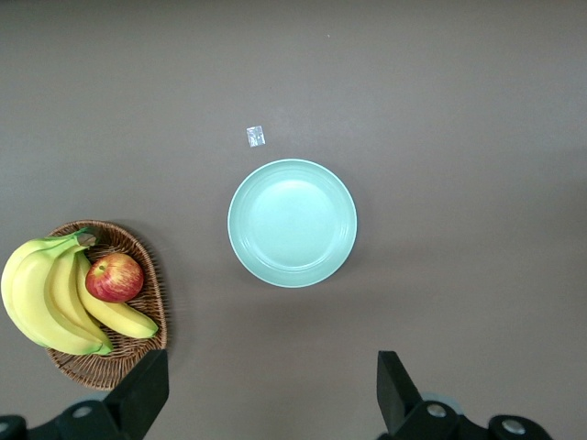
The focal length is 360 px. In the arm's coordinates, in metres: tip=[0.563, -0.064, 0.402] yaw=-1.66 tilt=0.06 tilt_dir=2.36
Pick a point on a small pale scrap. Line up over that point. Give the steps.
Small pale scrap: at (257, 136)
Going straight down, the gripper lands at: (299, 229)
Offset right in the picture ~ -0.064 m
Offset up in the picture ~ 0.146 m
Picture right, in the arm's axes = (cos(yaw), sin(yaw)) = (cos(-1.66), sin(-1.66)) = (-0.089, -0.996)
Picture up, in the arm's axes = (-sin(yaw), cos(yaw)) = (0.996, -0.089)
Move = offset right * picture right + offset up * picture up = -0.064 * (-0.089, -0.996) + 0.146 * (0.996, -0.089) = (0.151, 0.051) m
Target = tip + move = (0.563, -0.064) + (0.151, 0.051) = (0.714, -0.013) m
Length of the move = sqrt(0.151**2 + 0.051**2) = 0.159 m
Lined up before moving (within 0.02 m)? 0.159 >= 0.02, so no
